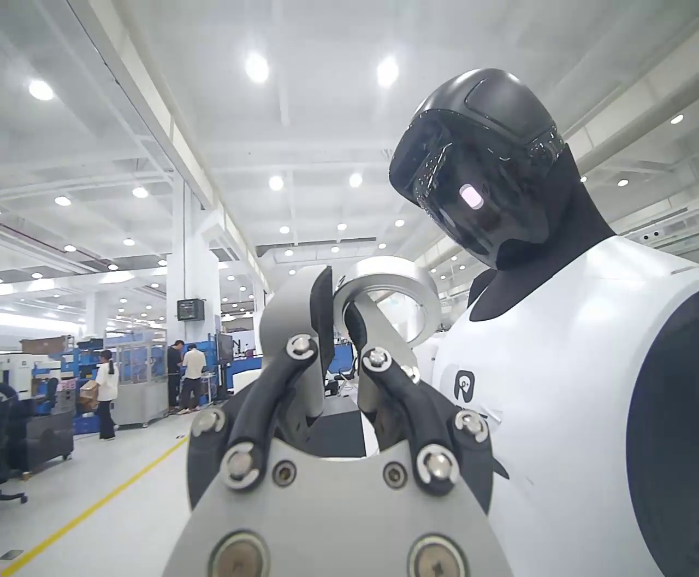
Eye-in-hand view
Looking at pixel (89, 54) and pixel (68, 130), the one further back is pixel (68, 130).
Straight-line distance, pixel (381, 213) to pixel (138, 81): 17.0 feet.
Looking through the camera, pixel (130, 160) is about 13.8 feet away.
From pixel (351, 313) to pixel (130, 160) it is 19.3 feet.
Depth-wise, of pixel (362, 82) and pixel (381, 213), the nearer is pixel (362, 82).
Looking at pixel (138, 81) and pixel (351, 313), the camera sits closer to pixel (351, 313).
